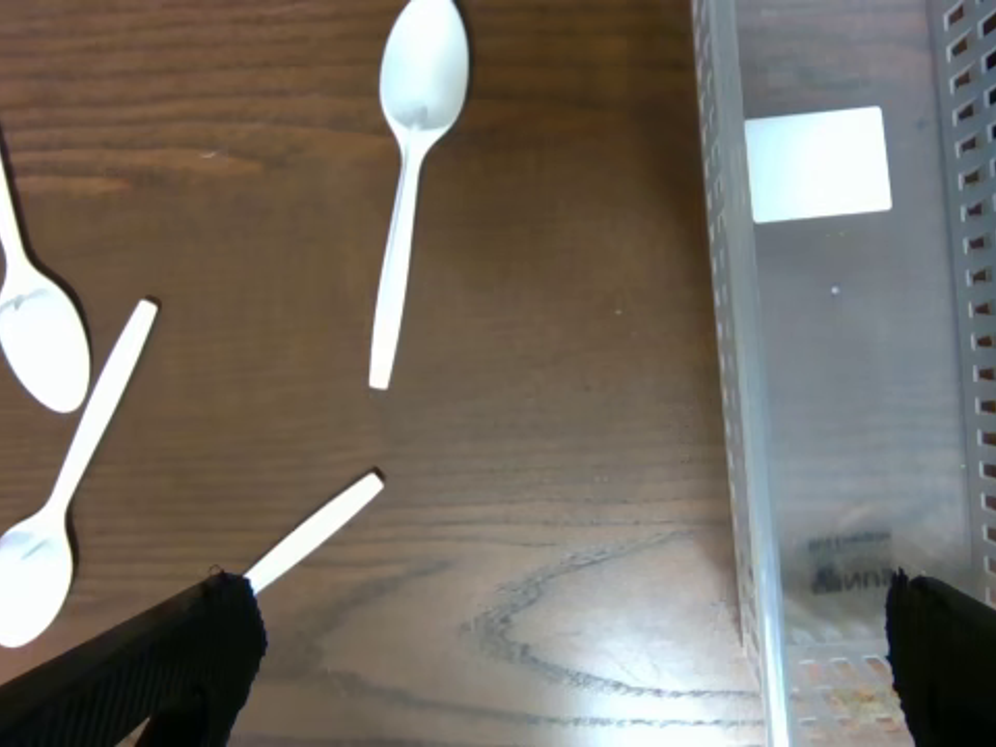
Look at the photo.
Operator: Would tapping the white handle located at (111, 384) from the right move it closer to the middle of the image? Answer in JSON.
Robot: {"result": "no"}
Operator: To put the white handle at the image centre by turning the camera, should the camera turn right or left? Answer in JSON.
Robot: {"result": "left"}
